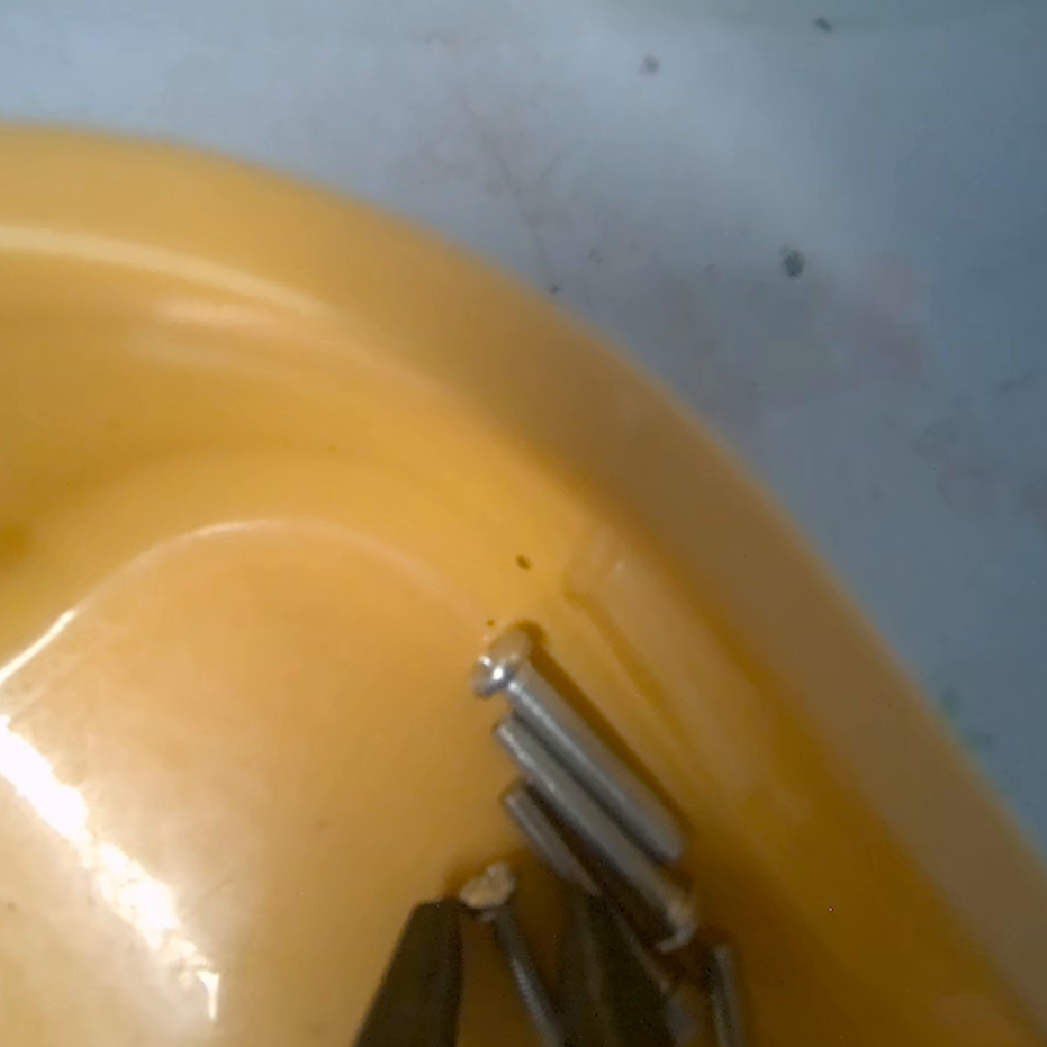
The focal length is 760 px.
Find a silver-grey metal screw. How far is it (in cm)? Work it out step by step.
Pixel: (507, 673)
Edges: (489, 647), (659, 861)
Size in pixels = sqrt((659 - 489)^2 + (861 - 647)^2) = 273 px
Physical size ≈ 3.3 cm
Distance from the camera = focal length * physical size / size in pixels = 760 * 3.3 / 273 = 9.2 cm
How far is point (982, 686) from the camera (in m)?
0.11
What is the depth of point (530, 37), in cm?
10.0
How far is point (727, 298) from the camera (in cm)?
10.3
